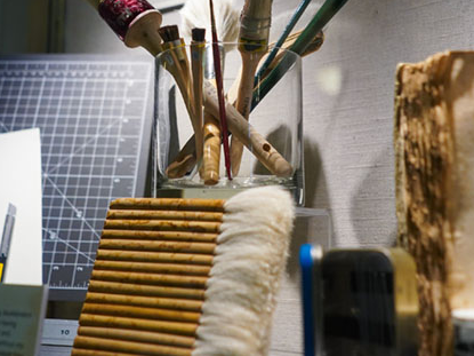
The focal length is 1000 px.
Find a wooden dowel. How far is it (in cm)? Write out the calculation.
Location: (139, 324)
Edges: (80, 318), (195, 330)
Apparent size = √((195 − 80)² + (330 − 318)²) = 116 px
Real size ≈ 8.1 cm
Distance from the camera = focal length × real size / apparent size = 1000 × 8.1 / 116 = 69.8 cm
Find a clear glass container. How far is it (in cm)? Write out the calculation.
Location: (254, 133)
Edges: (154, 109), (303, 148)
Apparent size = √((303 − 154)² + (148 − 109)²) = 154 px
Real size ≈ 12.8 cm
Distance from the camera = focal length × real size / apparent size = 1000 × 12.8 / 154 = 83.1 cm
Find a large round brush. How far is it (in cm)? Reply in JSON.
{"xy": [254, 30], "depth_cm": 82.7}
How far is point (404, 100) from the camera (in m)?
0.72
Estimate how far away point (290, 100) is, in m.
0.85
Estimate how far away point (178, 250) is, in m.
0.72
